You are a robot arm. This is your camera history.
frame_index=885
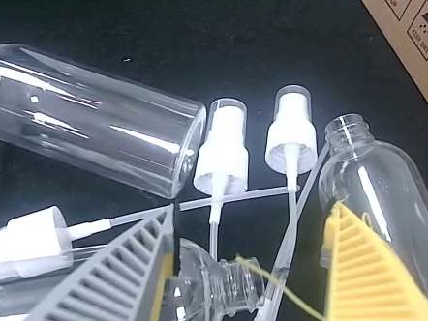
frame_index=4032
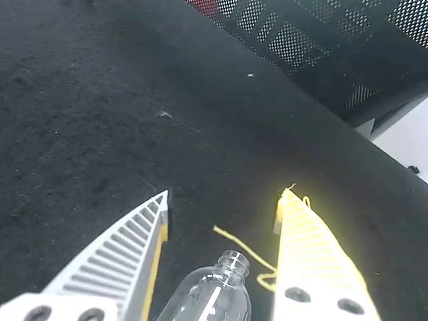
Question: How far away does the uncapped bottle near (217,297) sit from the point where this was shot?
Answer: 16.0 cm

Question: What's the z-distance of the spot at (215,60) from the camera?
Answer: 37.7 cm

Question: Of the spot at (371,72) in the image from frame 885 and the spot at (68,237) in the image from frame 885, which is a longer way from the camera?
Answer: the spot at (371,72) in the image from frame 885

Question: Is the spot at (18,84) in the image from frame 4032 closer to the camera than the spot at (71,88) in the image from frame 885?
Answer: no

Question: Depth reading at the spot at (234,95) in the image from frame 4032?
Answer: 34.6 cm

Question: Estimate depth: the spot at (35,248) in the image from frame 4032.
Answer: 16.9 cm

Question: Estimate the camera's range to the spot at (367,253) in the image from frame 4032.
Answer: 27.5 cm

